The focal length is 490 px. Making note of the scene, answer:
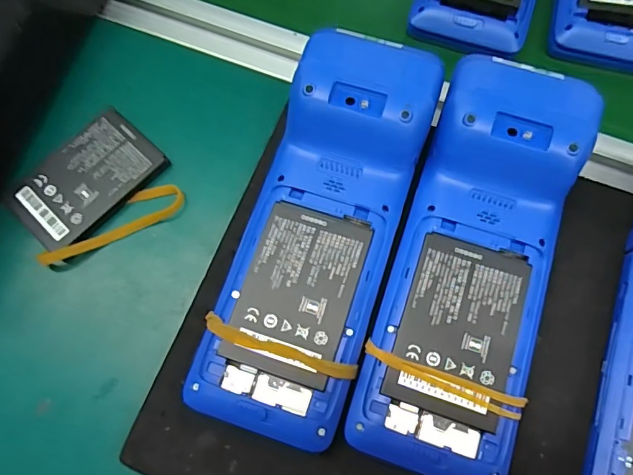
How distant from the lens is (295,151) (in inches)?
11.34

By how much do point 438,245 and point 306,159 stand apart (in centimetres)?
8.9

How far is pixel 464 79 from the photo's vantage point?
10.53 inches

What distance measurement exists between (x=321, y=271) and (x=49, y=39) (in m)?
0.235

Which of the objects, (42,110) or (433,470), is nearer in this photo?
(433,470)

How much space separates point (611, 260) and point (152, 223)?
0.893 ft

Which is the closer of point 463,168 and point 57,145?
point 463,168

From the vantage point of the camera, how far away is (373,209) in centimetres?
27.4

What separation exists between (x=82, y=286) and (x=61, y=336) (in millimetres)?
31

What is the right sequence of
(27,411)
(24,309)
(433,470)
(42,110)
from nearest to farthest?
(433,470) < (27,411) < (24,309) < (42,110)

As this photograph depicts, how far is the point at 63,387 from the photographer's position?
27.3cm

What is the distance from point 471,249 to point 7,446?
26.6 centimetres

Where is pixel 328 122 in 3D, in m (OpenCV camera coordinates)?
(0.006, -0.063, 0.271)

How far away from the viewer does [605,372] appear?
25.8cm

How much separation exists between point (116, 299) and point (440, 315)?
18.8cm

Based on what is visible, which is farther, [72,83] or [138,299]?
[72,83]

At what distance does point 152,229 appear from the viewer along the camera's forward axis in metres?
0.306

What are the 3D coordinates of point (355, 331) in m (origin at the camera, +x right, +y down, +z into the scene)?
(0.020, 0.049, 0.259)

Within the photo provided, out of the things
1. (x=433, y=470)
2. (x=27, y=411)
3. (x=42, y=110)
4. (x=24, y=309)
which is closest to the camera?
(x=433, y=470)

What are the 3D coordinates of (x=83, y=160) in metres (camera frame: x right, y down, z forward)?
(-0.148, -0.049, 0.314)

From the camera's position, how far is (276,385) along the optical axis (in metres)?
0.252

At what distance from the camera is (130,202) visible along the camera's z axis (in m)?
0.312

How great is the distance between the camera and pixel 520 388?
0.248 metres
